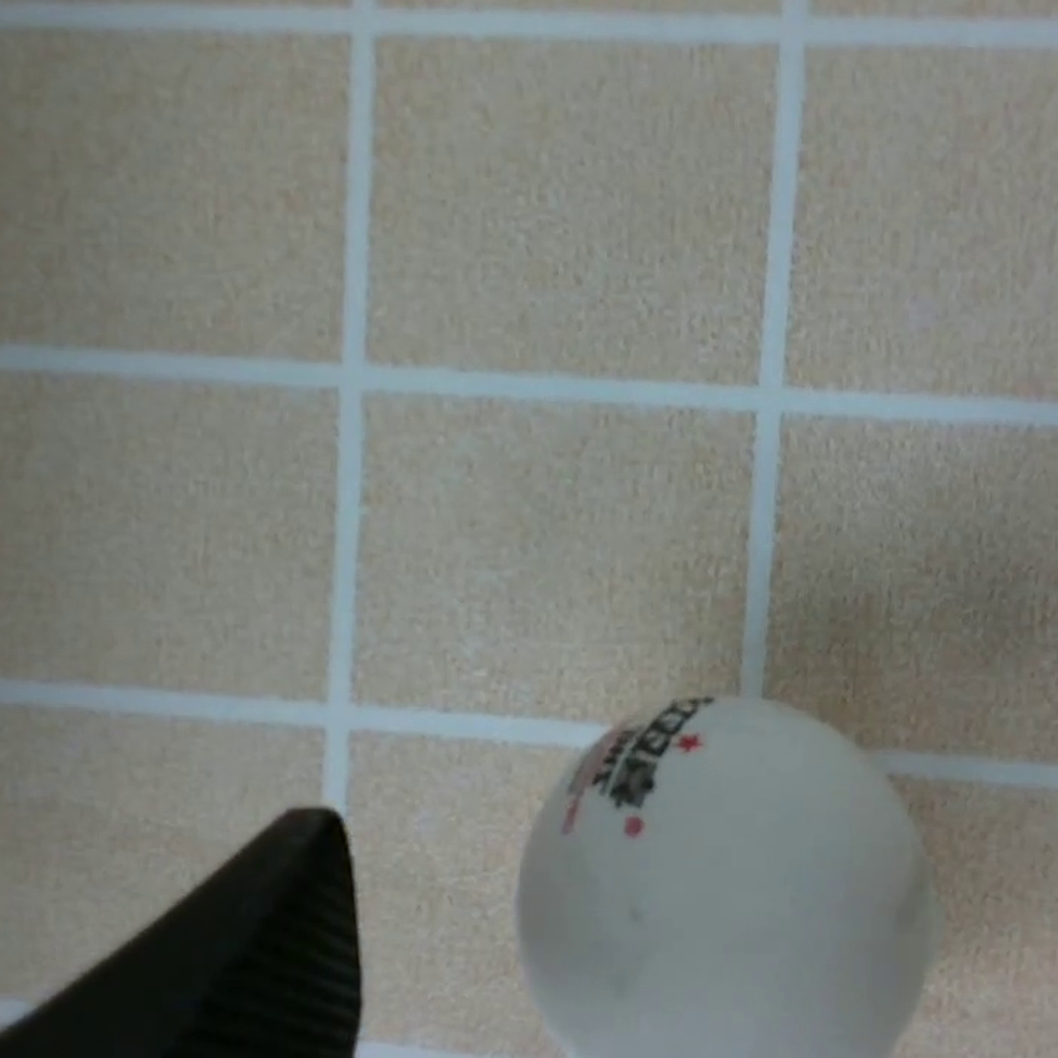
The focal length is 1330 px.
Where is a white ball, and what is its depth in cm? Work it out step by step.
Location: (726, 901)
Opposite edges: (519, 877), (930, 877)
Span in pixels = 930 - 519 = 411 px
Actual span ≈ 3.7 cm
Distance = focal length · actual span / span in pixels = 1330 · 3.7 / 411 = 12.0 cm
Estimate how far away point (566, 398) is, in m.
0.148
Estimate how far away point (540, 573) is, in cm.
14.9
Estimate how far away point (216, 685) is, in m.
0.154
